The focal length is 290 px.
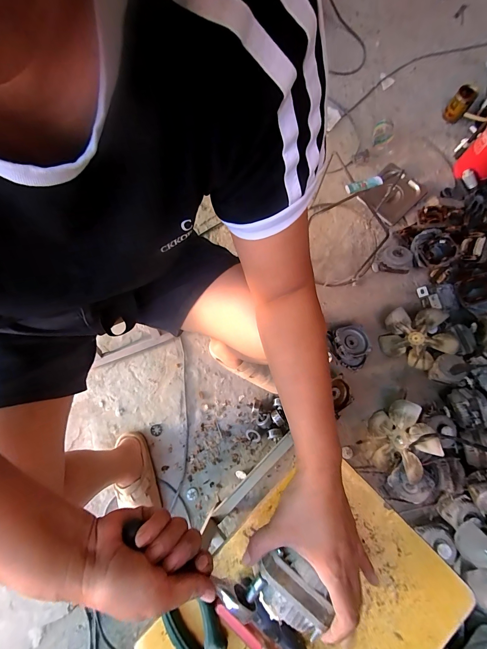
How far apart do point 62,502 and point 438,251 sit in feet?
3.18

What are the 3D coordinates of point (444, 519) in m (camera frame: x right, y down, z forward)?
(0.490, 0.476, 0.697)

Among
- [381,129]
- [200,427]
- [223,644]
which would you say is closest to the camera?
[223,644]

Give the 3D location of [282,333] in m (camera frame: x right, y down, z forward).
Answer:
(0.043, 0.010, 0.318)

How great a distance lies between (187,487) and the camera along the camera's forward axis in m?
0.77

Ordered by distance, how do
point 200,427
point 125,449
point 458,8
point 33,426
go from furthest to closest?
point 458,8, point 200,427, point 125,449, point 33,426

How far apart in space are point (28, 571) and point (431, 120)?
57.98 inches

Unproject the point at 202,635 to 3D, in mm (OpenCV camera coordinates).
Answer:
(-48, 362, 332)

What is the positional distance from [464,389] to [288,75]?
0.83 meters

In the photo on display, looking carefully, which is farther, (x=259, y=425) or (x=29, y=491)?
(x=259, y=425)

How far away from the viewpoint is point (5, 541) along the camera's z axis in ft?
0.71

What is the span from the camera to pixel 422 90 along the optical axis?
103.8 centimetres

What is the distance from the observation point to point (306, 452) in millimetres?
290

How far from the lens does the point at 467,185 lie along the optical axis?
91.4cm

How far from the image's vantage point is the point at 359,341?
77.3 centimetres

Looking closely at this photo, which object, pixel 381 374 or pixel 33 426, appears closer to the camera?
pixel 33 426

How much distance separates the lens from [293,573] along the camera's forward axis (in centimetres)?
27.6

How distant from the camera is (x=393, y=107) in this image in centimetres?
104.6

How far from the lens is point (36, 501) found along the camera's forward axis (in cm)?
24.3

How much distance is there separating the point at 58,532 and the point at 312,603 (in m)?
0.24

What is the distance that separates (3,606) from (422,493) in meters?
1.05

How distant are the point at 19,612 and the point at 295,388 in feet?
3.11
